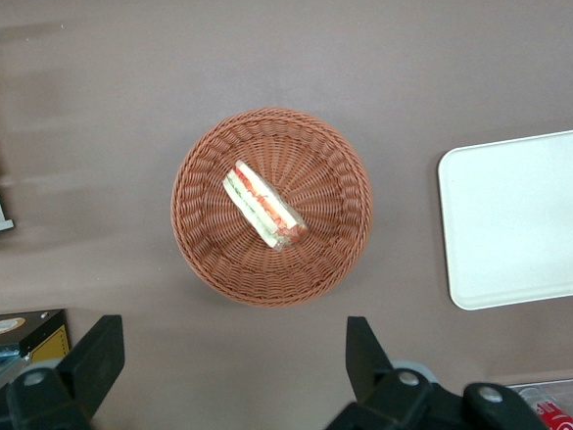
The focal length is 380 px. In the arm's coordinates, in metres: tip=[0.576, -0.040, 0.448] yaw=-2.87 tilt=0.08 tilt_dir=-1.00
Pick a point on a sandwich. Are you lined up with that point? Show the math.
Sandwich: at (263, 206)
Going straight down, the gripper lands at: (261, 215)
Error right in the image ≈ 0.003 m
Error up in the image ≈ 0.013 m
Image right, in the arm's axes = (cos(yaw), sin(yaw)) = (cos(-2.87), sin(-2.87)) = (-0.963, -0.268)
Image up, in the arm's axes = (-sin(yaw), cos(yaw)) = (0.268, -0.963)
Move = error right × image right + error up × image up = 0.003 × (-0.963, -0.268) + 0.013 × (0.268, -0.963) = (0.001, -0.013) m
Target = tip + move = (0.576, -0.040) + (0.001, -0.013) = (0.577, -0.053) m
Length of the move = √(0.001² + (-0.013)²) = 0.013 m
Lined up (within 0.02 m)? 0.013 < 0.02, so yes
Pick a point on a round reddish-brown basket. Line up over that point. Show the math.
Round reddish-brown basket: at (205, 244)
Going straight down, the gripper lands at: (261, 215)
Error right in the image ≈ -0.091 m
Error up in the image ≈ -0.056 m
Image right, in the arm's axes = (cos(yaw), sin(yaw)) = (cos(-2.87), sin(-2.87)) = (-0.963, -0.268)
Image up, in the arm's axes = (-sin(yaw), cos(yaw)) = (0.268, -0.963)
Move = error right × image right + error up × image up = -0.091 × (-0.963, -0.268) + (-0.056) × (0.268, -0.963) = (0.073, 0.078) m
Target = tip + move = (0.576, -0.040) + (0.073, 0.078) = (0.649, 0.038) m
Length of the move = √(0.073² + 0.078²) = 0.107 m
Lined up before the move (within 0.02 m)? 0.107 ≥ 0.02, so no
